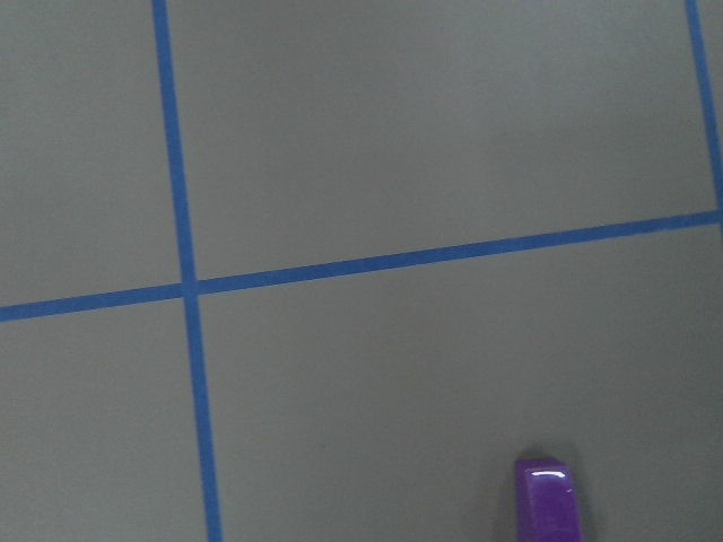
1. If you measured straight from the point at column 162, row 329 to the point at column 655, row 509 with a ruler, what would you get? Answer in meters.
~0.381m.
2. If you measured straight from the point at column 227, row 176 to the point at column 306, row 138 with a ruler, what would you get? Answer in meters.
~0.062m.
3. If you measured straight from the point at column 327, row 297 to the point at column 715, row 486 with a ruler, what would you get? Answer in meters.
~0.328m.
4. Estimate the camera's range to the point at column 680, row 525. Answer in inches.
~15.4in.
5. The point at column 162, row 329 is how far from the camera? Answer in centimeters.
~35.4cm.
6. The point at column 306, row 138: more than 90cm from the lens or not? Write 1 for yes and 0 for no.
0
